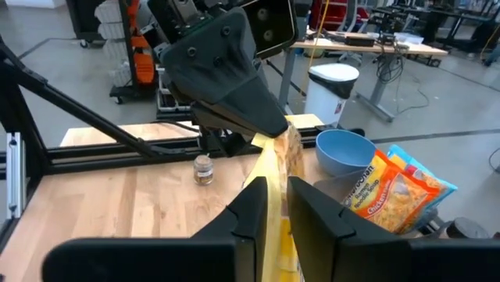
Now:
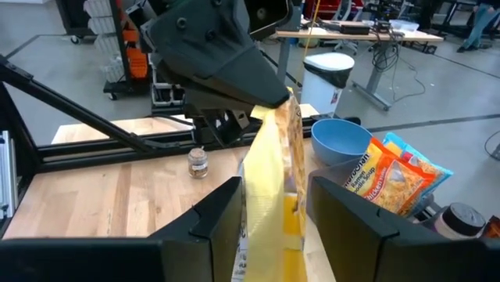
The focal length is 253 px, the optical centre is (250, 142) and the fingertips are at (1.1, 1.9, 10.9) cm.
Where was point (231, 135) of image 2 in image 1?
[235, 148]
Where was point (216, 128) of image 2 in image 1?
[220, 139]
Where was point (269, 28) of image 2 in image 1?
[274, 49]
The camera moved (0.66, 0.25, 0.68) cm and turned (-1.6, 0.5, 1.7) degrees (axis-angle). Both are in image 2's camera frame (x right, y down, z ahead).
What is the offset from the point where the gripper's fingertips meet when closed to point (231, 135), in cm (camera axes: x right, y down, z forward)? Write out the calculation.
In image 1: (235, 148)
Lens distortion: small
Without the rotation = (235, 148) rotated by (1.6, -0.5, -1.7) degrees = (233, 141)
Disparity in y = 141 - 135 = 6 px, too small to triangulate
Depth: about 23.4 cm
Right of the camera = (x - centre x) * depth / focal length = (231 - 250) * 23.4 / 253 = -1.8 cm
Down from the camera = (y - centre y) * depth / focal length = (135 - 142) * 23.4 / 253 = -0.6 cm
Offset = (right, down, depth) - fingertips = (-1.8, -0.6, 23.4) - (1.1, 1.9, 10.9) = (-2.9, -2.5, 12.5) cm
Between the fingers? no
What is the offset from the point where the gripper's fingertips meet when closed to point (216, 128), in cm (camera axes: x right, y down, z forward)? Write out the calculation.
In image 1: (220, 139)
Lens distortion: small
Without the rotation = (220, 139) rotated by (1.6, -0.5, -1.7) degrees = (218, 133)
Disparity in y = 133 - 128 = 5 px, too small to triangulate
Depth: about 21.9 cm
Right of the camera = (x - centre x) * depth / focal length = (216 - 250) * 21.9 / 253 = -2.9 cm
Down from the camera = (y - centre y) * depth / focal length = (128 - 142) * 21.9 / 253 = -1.2 cm
Offset = (right, down, depth) - fingertips = (-2.9, -1.2, 21.9) - (1.1, 1.9, 10.9) = (-4.0, -3.1, 11.0) cm
Between the fingers? no
